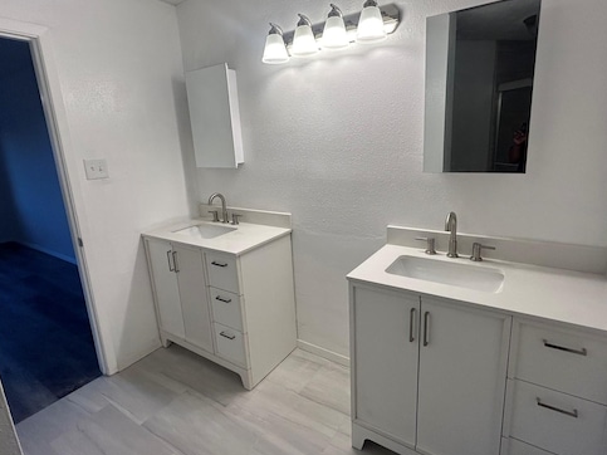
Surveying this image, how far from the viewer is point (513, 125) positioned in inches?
53.1

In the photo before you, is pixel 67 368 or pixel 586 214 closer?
pixel 586 214

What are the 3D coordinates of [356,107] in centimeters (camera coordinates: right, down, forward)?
(28, -64, 175)

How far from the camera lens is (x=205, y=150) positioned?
7.65 ft

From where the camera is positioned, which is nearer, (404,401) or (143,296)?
(404,401)

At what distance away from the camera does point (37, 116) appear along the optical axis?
153 inches

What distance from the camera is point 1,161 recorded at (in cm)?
486

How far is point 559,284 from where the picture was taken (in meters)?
1.29

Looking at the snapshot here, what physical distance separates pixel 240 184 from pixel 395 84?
1.21m

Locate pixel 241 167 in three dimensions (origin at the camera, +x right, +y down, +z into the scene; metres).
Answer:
(-0.42, -0.41, 2.30)

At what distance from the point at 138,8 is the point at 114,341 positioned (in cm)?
216

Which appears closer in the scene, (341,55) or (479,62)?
(479,62)

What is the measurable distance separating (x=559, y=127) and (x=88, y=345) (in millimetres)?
3120

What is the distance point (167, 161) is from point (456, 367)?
7.19 ft

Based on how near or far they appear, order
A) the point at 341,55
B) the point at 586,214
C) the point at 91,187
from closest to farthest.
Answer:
the point at 586,214
the point at 341,55
the point at 91,187

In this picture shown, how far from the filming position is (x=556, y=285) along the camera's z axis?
128 centimetres

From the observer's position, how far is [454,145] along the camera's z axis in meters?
1.50

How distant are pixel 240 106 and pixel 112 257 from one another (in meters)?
1.27

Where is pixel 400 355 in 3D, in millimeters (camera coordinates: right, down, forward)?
(403, 524, 1414)

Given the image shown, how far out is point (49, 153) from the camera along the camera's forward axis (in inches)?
154

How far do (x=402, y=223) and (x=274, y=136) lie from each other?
0.94 metres

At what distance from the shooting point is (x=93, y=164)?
2028 mm

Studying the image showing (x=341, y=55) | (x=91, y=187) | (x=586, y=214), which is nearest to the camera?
(x=586, y=214)
